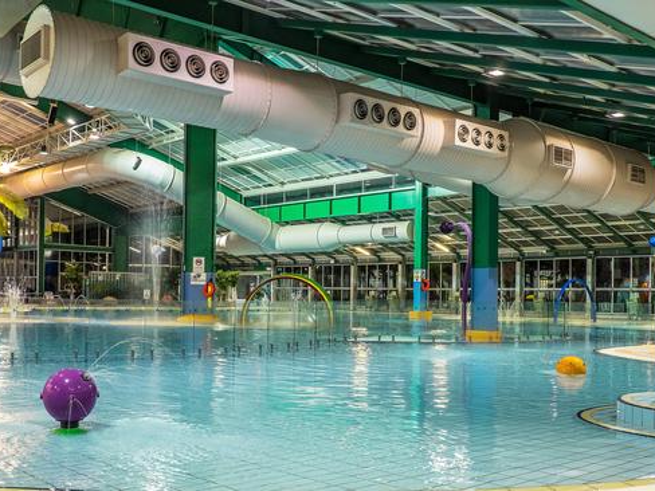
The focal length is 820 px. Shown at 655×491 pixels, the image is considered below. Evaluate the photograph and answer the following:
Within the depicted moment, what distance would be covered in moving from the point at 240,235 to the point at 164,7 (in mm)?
28846

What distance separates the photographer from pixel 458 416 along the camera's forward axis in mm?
9157

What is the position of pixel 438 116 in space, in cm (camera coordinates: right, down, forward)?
(214, -250, 1599)

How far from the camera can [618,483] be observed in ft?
19.5

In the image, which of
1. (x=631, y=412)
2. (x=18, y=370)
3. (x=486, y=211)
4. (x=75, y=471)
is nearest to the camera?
(x=75, y=471)

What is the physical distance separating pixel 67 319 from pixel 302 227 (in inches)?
633

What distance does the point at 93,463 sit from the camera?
20.8 feet

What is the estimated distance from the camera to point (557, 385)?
490 inches

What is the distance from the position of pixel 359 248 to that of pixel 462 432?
42072mm

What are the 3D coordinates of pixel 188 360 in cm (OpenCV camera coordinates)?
(-258, 213, 1513)

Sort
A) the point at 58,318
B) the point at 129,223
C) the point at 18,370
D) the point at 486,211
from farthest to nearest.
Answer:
the point at 129,223 → the point at 58,318 → the point at 486,211 → the point at 18,370

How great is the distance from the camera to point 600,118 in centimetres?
2153

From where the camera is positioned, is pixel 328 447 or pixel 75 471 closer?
pixel 75 471

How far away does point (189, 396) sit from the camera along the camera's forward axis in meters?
10.3

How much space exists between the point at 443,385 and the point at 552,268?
3350 centimetres

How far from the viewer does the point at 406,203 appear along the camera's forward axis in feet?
122

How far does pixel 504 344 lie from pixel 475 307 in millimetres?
1166

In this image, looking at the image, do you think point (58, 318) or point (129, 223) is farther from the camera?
point (129, 223)

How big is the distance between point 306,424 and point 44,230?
50495 mm

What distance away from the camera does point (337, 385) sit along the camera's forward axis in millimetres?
11880

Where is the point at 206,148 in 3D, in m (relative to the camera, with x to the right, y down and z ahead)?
(-3.40, -2.73, 22.88)

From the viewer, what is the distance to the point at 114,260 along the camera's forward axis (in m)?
57.8

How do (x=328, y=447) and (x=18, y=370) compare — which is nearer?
(x=328, y=447)
